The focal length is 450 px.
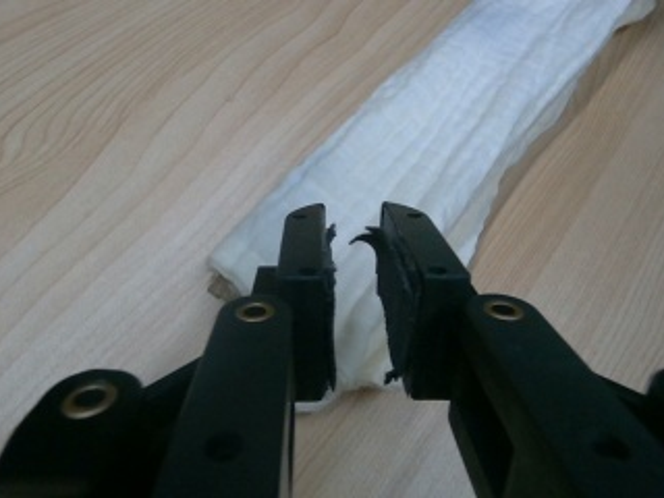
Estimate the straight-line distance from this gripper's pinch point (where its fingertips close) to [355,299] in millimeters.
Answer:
47

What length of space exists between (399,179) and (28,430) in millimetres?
142

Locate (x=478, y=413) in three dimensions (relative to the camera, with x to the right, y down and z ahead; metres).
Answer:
(0.024, 0.027, 0.074)

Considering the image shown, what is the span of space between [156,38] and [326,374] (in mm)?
201

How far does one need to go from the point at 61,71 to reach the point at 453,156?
0.582 ft

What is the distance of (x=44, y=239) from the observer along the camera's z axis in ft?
0.53

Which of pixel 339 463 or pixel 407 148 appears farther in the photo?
pixel 407 148

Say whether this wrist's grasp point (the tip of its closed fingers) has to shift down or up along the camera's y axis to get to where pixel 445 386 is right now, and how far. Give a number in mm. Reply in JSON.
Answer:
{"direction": "down", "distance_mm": 24}

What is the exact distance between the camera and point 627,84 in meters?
0.24

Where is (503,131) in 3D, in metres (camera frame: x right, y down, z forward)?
(0.071, -0.049, 0.190)

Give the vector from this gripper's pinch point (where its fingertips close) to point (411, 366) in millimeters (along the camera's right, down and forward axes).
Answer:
(8, 20, -27)

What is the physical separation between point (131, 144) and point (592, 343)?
198 mm

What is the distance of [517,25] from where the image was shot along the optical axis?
220 millimetres

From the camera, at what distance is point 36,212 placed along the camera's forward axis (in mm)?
167

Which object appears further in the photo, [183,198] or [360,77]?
[360,77]

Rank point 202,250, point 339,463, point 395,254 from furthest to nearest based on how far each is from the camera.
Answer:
point 202,250 > point 339,463 > point 395,254

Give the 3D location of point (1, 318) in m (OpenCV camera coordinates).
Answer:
(-0.111, 0.023, 0.147)

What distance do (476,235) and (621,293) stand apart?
6.2 cm

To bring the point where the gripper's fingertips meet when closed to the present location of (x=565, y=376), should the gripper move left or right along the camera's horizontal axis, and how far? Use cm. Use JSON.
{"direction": "right", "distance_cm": 2.4}

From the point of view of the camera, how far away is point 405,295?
8.5 centimetres

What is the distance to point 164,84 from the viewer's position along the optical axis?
204 mm

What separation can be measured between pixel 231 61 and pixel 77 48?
2.81 inches

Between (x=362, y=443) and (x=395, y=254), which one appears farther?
(x=362, y=443)

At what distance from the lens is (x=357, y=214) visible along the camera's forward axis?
0.16m

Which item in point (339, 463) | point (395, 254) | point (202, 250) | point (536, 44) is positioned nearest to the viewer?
point (395, 254)

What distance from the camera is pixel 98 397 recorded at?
6.0cm

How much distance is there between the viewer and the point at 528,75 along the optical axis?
0.673 feet
